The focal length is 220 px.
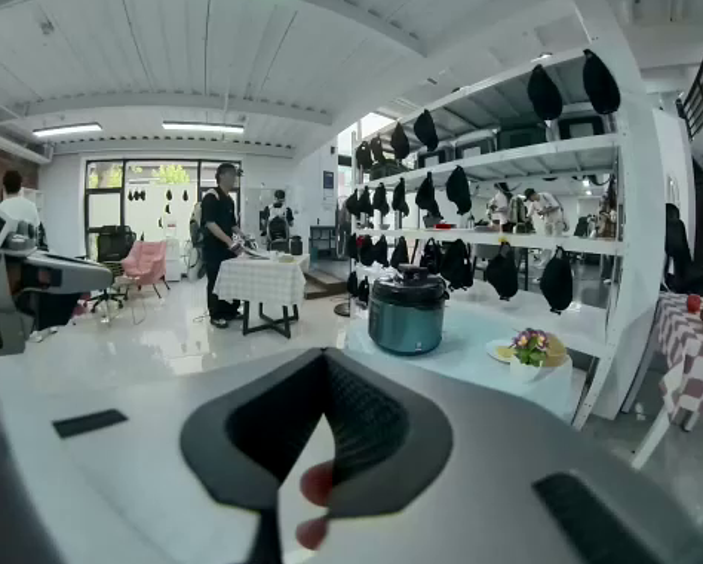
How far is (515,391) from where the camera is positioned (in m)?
0.530

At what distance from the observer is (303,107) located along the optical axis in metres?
2.711

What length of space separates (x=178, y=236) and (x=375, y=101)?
4.520 metres

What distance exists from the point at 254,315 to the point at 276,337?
57.8 centimetres

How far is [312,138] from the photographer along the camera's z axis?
12.308 feet

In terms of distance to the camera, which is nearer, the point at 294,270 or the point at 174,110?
the point at 294,270

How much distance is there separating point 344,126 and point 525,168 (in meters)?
2.815

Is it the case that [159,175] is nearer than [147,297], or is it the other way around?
[147,297]

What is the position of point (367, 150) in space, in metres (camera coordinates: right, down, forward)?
(0.154, -1.132, 1.733)

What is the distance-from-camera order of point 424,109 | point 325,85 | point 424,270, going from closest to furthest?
point 424,270 < point 424,109 < point 325,85

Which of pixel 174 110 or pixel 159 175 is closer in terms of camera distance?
pixel 174 110

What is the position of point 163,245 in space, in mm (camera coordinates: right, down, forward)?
(-3282, -523, 3125)

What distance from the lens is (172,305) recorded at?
105.02 inches

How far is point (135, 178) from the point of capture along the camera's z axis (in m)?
3.104

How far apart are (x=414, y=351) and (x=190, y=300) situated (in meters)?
3.368

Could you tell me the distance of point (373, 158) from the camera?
5.585 ft

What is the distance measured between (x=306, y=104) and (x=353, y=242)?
2402 mm

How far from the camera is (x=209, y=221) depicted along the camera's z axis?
1883mm

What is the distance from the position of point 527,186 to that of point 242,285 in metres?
2.390

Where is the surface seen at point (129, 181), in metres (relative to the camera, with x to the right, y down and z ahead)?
(-4.623, -1.901, 3.056)

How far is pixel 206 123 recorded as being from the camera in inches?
91.84

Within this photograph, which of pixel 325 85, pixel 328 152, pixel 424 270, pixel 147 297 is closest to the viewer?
pixel 424 270

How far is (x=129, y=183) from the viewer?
3.068m
